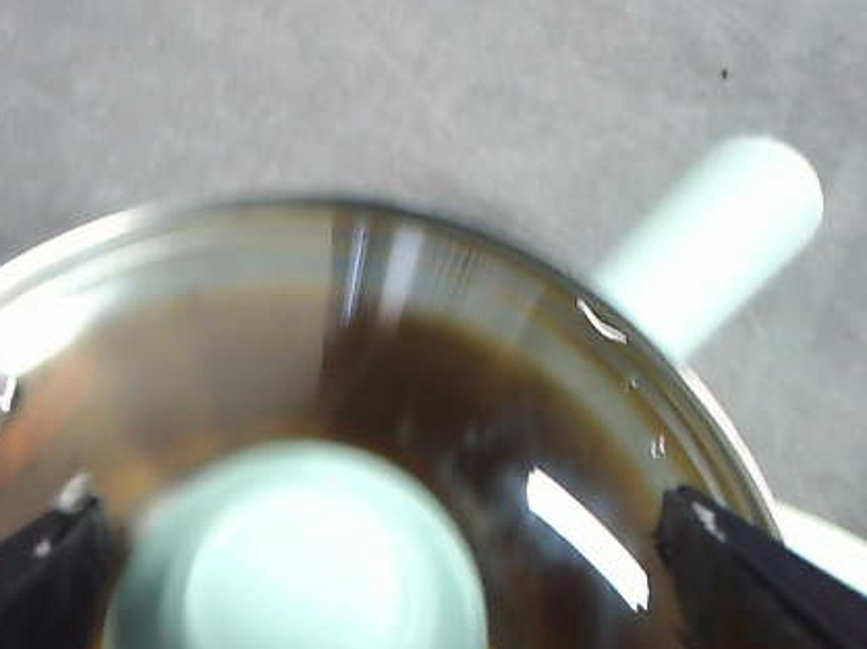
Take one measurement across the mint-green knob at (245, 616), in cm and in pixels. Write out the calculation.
True span ~ 4.8 cm
Edges: (106, 616), (486, 616)
Span in pixels = 486 - 106 = 380 px
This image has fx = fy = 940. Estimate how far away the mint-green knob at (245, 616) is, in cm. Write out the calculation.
Distance = focal length * true span / span in pixels = 940 * 4.8 / 380 = 11.9 cm
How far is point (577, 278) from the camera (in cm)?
17.9
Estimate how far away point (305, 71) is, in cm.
36.8
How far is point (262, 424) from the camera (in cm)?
16.8
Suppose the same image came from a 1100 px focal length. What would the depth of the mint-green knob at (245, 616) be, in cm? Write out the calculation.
Distance = focal length * true span / span in pixels = 1100 * 4.8 / 380 = 13.9 cm
